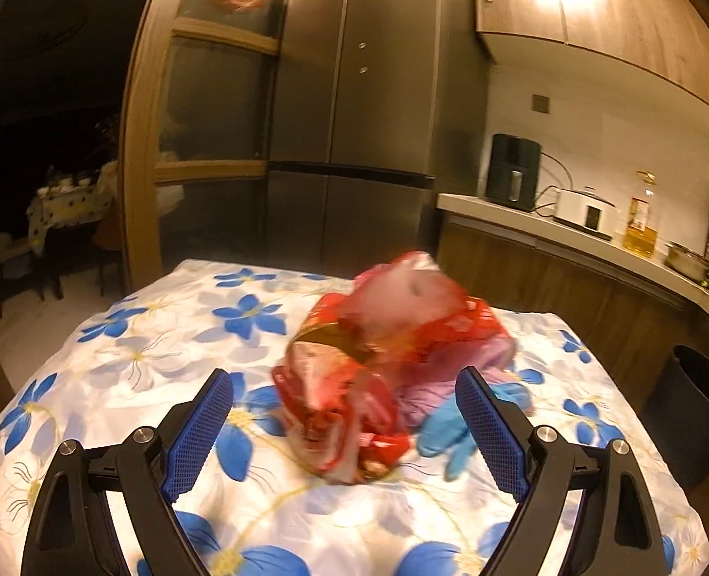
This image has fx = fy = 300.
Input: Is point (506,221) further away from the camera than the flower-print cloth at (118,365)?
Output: yes
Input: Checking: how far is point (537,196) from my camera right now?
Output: about 1.105 m
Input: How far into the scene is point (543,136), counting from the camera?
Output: about 1.059 m
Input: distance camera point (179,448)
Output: about 0.063 m
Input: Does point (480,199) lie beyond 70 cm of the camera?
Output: yes
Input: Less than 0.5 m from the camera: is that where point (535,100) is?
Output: no
